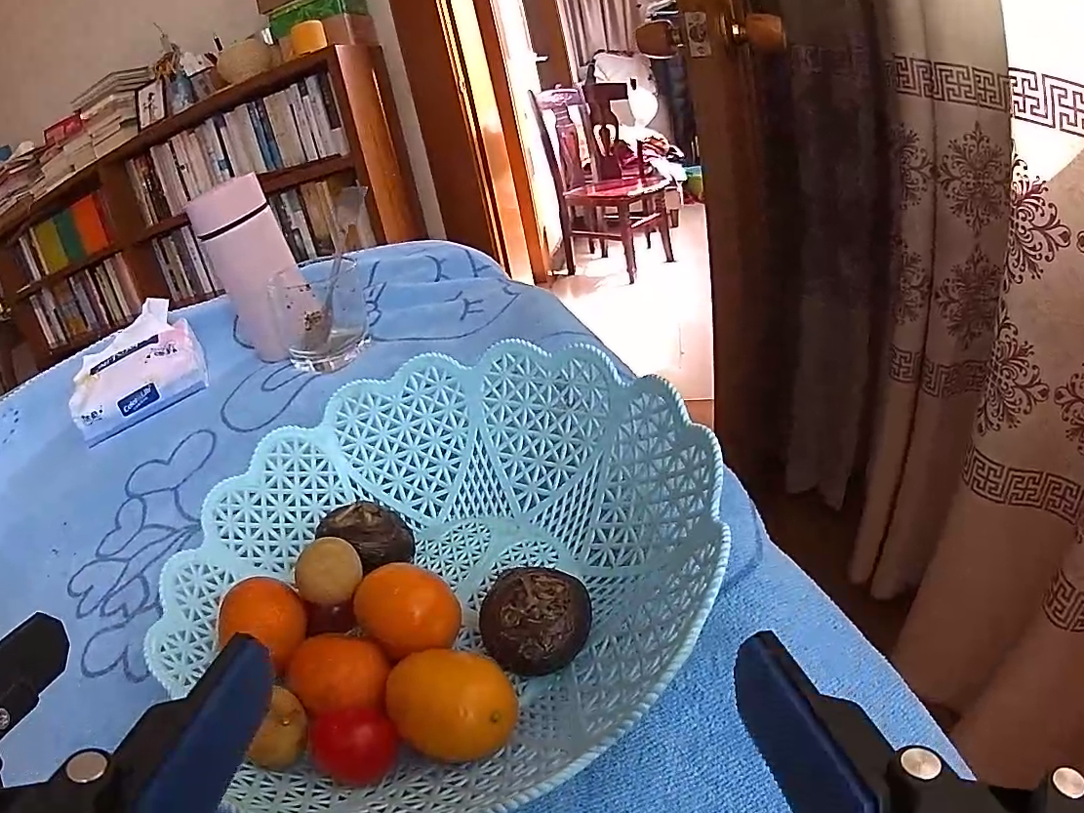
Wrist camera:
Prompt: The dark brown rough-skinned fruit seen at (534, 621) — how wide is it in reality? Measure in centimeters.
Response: 3.7 centimeters

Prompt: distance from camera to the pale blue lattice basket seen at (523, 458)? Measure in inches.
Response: 10.5 inches

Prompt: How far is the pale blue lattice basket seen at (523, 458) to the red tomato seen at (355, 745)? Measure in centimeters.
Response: 14.7 centimeters

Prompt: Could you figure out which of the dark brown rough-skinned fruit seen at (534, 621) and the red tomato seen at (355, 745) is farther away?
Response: the dark brown rough-skinned fruit

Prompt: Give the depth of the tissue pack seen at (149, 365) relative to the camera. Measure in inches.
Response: 17.3 inches

